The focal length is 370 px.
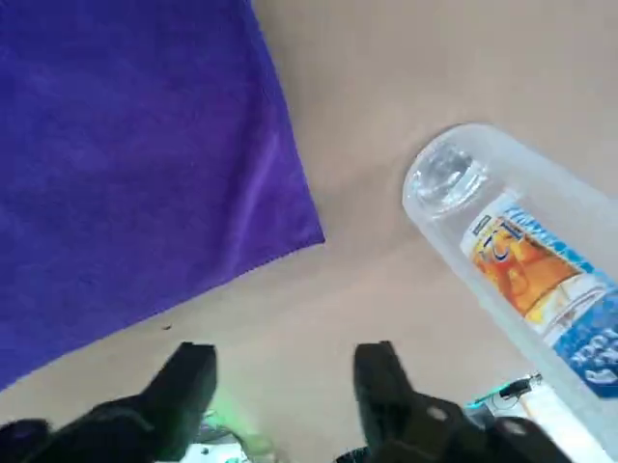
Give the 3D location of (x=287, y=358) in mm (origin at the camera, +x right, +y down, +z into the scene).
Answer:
(-25, 122, 370)

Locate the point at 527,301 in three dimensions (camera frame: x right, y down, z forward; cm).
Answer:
(10.5, 3.2, 18.1)

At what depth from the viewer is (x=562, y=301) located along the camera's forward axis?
16.9 centimetres

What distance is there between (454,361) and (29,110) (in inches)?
19.96

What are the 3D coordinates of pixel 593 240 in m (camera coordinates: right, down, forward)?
(0.128, 0.002, 0.168)

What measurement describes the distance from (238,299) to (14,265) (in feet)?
0.47

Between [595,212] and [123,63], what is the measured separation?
0.761ft

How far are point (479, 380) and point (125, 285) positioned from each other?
0.53 metres

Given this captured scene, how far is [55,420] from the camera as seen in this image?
323mm

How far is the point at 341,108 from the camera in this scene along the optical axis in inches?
8.73

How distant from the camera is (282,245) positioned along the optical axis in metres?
0.27

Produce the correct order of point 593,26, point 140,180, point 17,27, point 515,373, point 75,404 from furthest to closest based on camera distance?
point 515,373 > point 75,404 > point 593,26 > point 140,180 > point 17,27

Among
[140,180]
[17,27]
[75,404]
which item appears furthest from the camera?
[75,404]

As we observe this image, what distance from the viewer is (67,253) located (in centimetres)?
22.6

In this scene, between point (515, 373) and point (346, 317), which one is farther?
point (515, 373)

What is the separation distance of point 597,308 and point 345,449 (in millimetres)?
540

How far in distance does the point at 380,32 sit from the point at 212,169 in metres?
0.12

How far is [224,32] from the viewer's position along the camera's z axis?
0.18 m

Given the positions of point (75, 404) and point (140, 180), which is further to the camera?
point (75, 404)

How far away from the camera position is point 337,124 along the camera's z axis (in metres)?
0.23

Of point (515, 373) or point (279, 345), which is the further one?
point (515, 373)

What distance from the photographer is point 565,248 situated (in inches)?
6.88

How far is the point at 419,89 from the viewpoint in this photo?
229 millimetres
